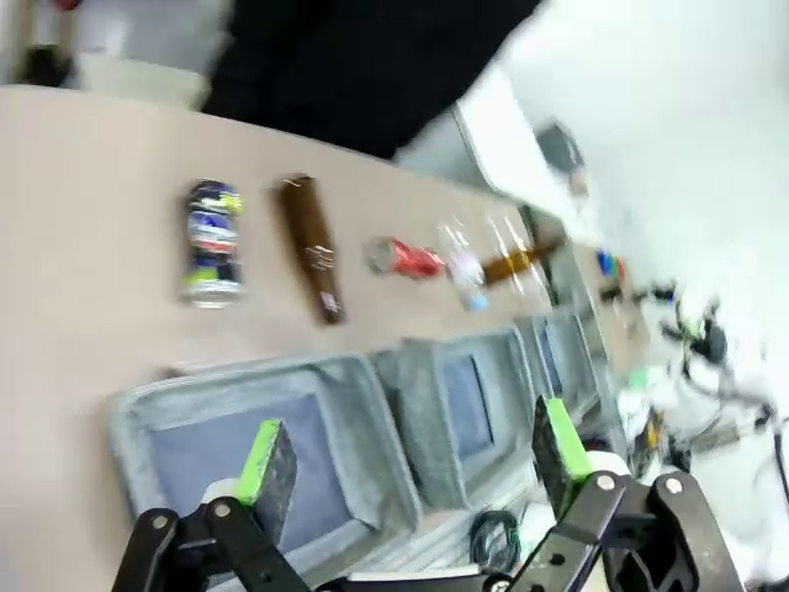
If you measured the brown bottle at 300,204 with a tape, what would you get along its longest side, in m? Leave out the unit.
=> 0.194
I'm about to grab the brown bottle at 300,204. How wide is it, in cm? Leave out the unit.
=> 4.6
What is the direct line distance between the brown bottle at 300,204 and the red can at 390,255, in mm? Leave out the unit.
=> 164
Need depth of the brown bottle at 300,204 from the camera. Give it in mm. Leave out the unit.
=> 543
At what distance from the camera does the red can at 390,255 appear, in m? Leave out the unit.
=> 0.649
